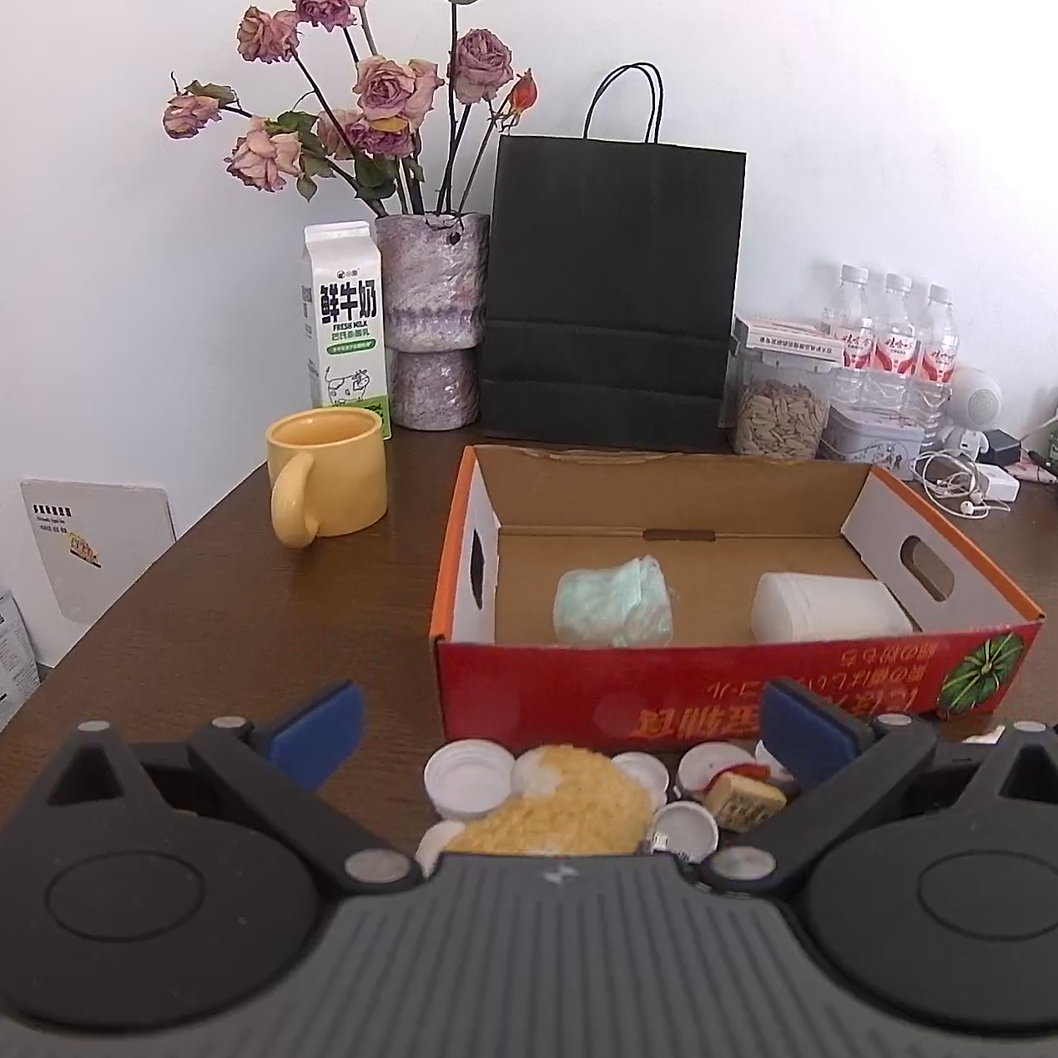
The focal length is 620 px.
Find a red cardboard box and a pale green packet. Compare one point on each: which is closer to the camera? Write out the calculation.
Red cardboard box: pixel (733, 691), depth ≈ 26.6 cm
Pale green packet: pixel (612, 601), depth ≈ 31.2 cm
Depths: 26.6 < 31.2
Closer: red cardboard box
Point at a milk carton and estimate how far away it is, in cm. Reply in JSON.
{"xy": [344, 327], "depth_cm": 57.1}
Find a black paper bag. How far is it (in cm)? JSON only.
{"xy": [612, 289], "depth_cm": 59.7}
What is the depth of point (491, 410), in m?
0.664
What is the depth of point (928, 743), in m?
0.083
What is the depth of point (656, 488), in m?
0.465
